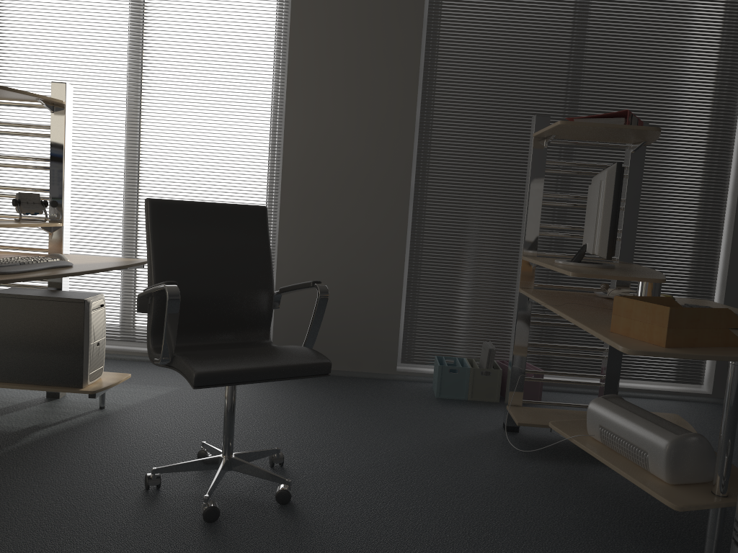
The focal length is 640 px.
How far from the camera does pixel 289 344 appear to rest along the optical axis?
4.05 metres

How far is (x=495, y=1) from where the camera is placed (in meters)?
3.88

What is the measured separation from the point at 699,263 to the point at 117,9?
158 inches

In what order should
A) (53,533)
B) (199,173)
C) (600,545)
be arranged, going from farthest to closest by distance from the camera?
(199,173)
(600,545)
(53,533)

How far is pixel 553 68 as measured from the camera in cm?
392

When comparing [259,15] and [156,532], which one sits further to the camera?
[259,15]

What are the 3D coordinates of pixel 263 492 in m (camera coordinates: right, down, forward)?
(-0.39, 0.80, 2.35)

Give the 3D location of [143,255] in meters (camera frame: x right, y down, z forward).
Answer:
(-1.44, -0.13, 4.07)

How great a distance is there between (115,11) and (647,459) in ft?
12.8

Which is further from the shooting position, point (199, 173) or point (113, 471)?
point (199, 173)

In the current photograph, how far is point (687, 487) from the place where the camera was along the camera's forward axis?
1972mm

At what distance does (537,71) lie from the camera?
3.92 m

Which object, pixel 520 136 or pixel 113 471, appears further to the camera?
pixel 520 136

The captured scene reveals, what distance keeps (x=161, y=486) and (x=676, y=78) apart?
3.66 metres

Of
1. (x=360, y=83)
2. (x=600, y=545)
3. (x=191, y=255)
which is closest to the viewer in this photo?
(x=600, y=545)

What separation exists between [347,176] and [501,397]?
1.63 metres

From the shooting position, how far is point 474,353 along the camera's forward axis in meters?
4.11

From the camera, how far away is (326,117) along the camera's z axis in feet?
12.8

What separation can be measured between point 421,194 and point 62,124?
204cm

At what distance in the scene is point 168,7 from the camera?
12.8ft

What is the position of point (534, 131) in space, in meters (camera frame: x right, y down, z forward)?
(0.79, -0.69, 3.05)

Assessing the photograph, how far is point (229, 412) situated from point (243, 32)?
2681 millimetres

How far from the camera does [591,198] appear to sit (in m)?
2.73
